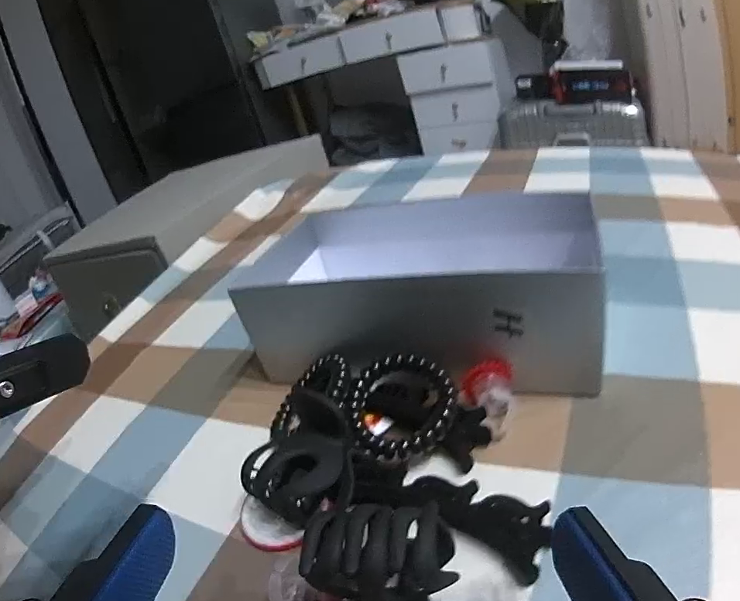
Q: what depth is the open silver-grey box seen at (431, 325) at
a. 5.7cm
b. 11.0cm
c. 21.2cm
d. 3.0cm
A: c. 21.2cm
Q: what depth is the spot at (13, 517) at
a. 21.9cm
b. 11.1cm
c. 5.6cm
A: a. 21.9cm
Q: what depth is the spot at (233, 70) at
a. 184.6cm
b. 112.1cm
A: a. 184.6cm
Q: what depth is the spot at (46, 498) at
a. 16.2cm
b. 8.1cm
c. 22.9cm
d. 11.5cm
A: c. 22.9cm
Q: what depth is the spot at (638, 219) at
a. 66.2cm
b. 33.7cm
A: b. 33.7cm
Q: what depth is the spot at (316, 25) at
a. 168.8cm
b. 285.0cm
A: a. 168.8cm
